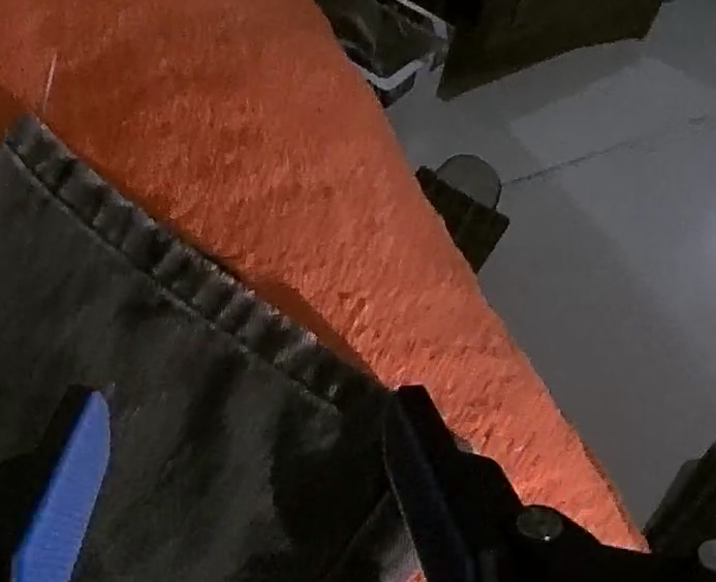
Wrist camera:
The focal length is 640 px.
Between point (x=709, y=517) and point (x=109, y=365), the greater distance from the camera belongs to point (x=709, y=517).
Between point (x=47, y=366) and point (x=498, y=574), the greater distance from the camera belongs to point (x=47, y=366).
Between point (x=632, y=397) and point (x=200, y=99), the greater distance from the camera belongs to point (x=632, y=397).
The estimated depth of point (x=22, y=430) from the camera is 185 millimeters.
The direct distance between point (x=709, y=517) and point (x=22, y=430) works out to 785 millimeters.
